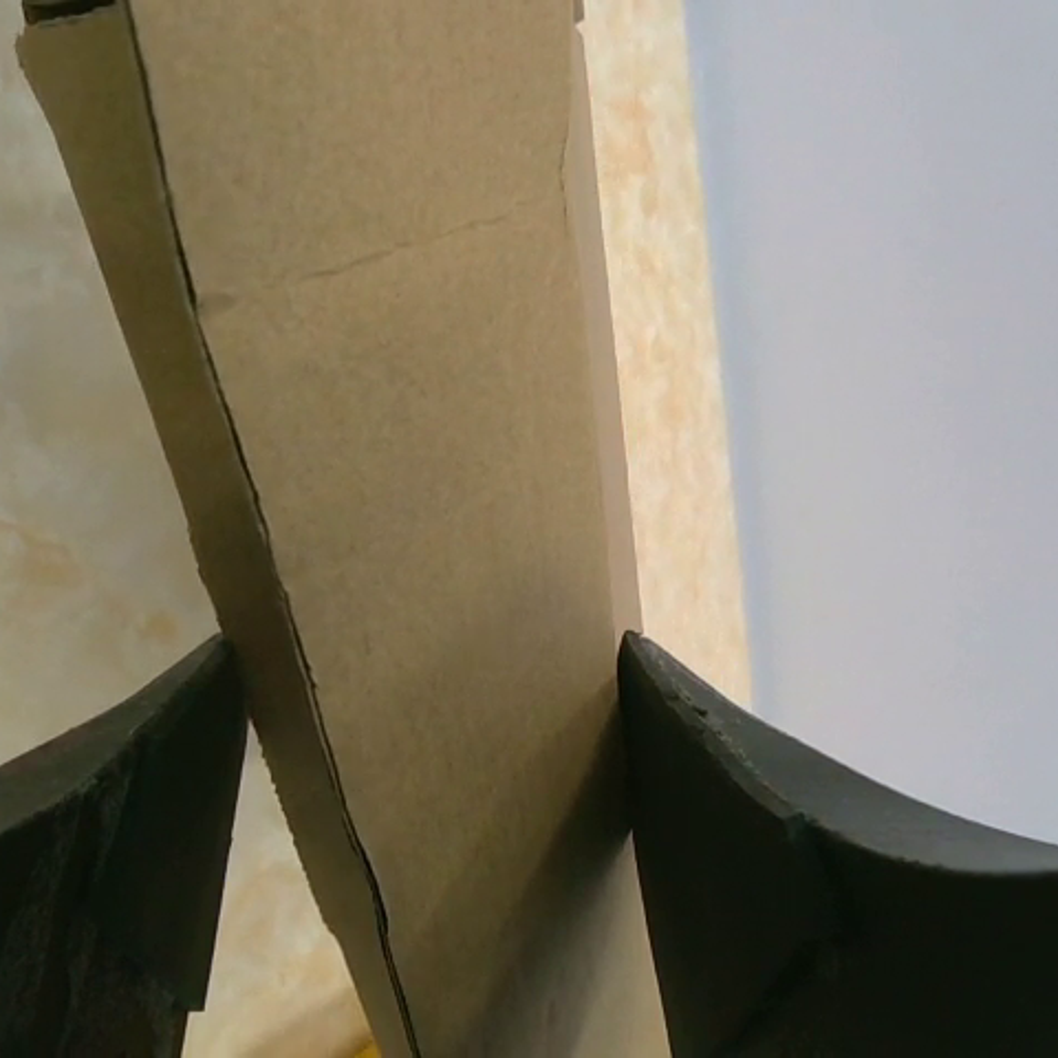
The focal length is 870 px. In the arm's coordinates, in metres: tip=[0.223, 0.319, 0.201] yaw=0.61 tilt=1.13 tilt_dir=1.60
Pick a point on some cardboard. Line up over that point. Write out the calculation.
Cardboard: pixel (340, 203)
Spot straight below the gripper: (438, 653)
Offset right in the image ≈ -0.045 m
Offset up in the image ≈ 0.058 m
Image right, in the arm's axes = (cos(yaw), sin(yaw)) = (cos(0.61), sin(0.61)) = (0.820, 0.573)
Image up, in the arm's axes = (-sin(yaw), cos(yaw)) = (-0.573, 0.820)
Move = offset right · image right + offset up · image up = -0.045 · (0.820, 0.573) + 0.058 · (-0.573, 0.820) = (-0.070, 0.022) m
New position = tip + move = (0.223, 0.319) + (-0.070, 0.022) = (0.153, 0.341) m
Distance to move = √((-0.070)² + 0.022²) = 0.073 m
Lined up already (within 0.02 m)? 0.073 ≥ 0.02, so no
